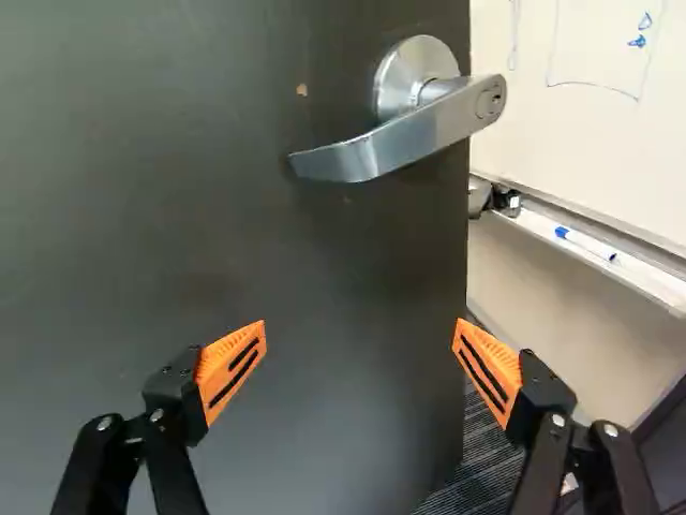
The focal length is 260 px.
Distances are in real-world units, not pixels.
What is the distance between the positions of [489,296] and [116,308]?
119.9 cm

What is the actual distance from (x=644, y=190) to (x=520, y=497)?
601 mm

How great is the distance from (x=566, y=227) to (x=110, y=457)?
0.74m

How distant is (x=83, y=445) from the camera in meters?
0.09

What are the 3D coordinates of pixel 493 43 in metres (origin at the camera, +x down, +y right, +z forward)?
(-0.530, 0.332, 0.587)

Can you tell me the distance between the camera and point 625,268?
438 millimetres

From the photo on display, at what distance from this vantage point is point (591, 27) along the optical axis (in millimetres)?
401

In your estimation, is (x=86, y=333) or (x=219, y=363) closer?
(x=219, y=363)

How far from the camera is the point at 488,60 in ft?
2.04

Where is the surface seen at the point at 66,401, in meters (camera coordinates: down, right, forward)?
(0.156, -0.336, 0.289)

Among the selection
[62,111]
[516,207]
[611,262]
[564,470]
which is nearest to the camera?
[564,470]

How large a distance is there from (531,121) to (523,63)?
11.8cm

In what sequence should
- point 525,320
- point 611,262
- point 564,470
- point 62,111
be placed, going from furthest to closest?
point 525,320 → point 611,262 → point 62,111 → point 564,470

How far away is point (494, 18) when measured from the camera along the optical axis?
559mm

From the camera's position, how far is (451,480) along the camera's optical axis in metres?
0.78

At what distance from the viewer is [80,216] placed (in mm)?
245

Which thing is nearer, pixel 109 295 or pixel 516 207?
pixel 109 295

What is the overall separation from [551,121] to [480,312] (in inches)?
34.23

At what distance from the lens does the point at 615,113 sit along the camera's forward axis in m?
0.42

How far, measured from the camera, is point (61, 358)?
0.28 meters

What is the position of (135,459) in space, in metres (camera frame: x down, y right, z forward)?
(0.079, -0.090, 0.103)

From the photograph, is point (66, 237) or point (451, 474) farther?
point (451, 474)

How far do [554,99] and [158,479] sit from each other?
75.9 cm
